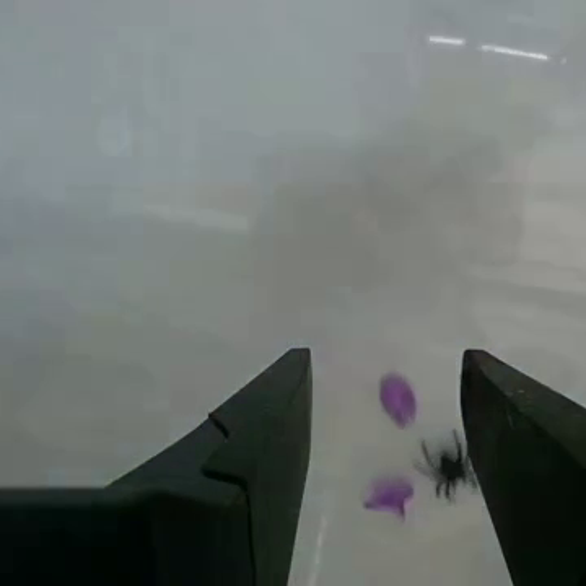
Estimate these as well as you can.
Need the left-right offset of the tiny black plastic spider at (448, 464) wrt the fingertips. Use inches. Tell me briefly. Roughly 1.4 in right.
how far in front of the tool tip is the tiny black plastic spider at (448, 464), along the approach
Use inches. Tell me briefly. Estimated 4.4 in.
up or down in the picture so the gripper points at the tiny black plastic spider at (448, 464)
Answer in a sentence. Nudge it down.
